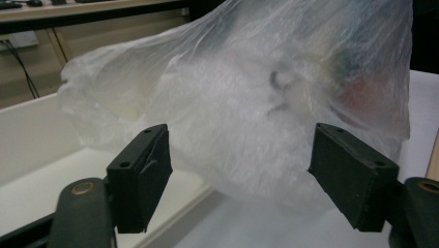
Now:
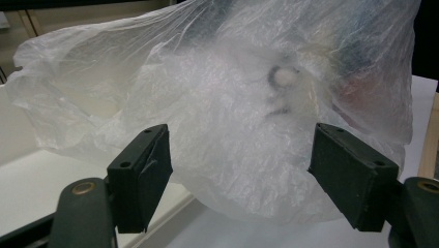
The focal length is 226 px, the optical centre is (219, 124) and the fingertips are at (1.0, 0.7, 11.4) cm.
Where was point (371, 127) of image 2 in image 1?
[366, 124]
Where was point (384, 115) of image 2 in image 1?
[377, 112]
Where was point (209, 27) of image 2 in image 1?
[218, 40]
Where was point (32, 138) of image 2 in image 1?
[76, 138]
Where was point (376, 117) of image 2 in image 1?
[369, 114]
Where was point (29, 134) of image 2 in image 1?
[73, 135]
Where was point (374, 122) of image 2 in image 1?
[368, 119]
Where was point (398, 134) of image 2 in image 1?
[394, 130]
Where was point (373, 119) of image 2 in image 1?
[366, 116]
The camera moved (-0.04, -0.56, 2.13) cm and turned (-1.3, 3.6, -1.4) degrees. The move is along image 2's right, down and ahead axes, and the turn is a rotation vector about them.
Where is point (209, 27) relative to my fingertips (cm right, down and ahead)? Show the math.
Same point in image 1: (218, 40)
Lens distortion: small
Without the rotation = (218, 40) rotated by (1.3, -3.6, 1.4) degrees = (206, 34)
Parallax in y = 34 - 27 = 7 px, too small to triangulate
Depth by eye ~ 15.9 cm
Right of the camera = (x - centre x) * depth / focal length = (209 - 219) * 15.9 / 226 = -0.7 cm
Down from the camera = (y - centre y) * depth / focal length = (27 - 124) * 15.9 / 226 = -6.8 cm
Offset = (right, down, depth) - fingertips = (-0.7, -6.8, 15.9) - (1.0, 0.7, 11.4) = (-1.7, -7.5, 4.5) cm
If I closed now, would that point be between the fingertips? no
